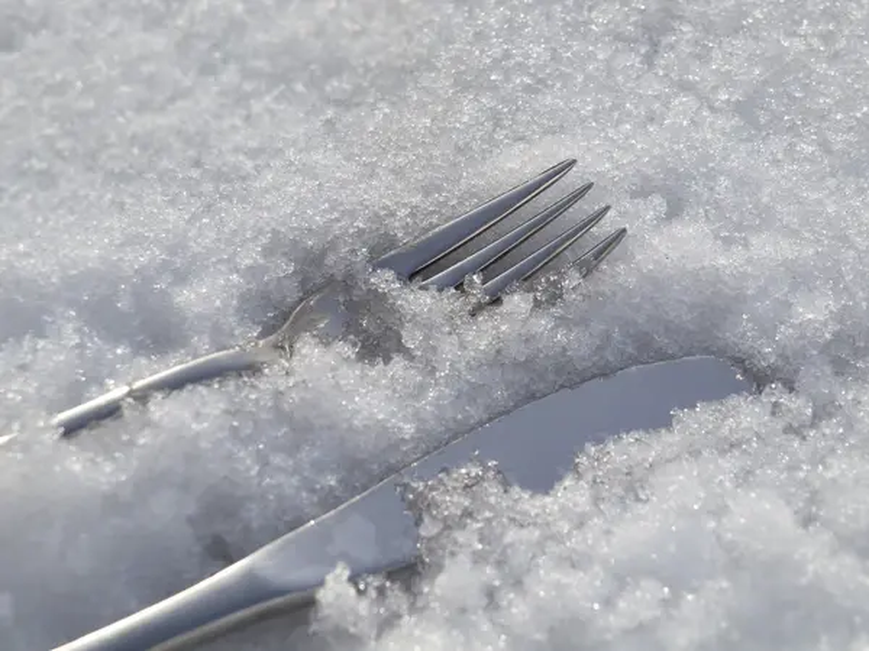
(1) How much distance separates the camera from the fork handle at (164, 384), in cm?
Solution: 32.6 cm.
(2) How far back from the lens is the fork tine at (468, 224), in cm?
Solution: 34.8 cm.
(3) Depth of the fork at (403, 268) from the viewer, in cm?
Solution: 34.4 cm.
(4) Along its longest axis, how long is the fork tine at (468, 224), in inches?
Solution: 2.1 in.
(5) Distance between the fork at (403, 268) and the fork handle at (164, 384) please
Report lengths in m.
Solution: 0.061 m.
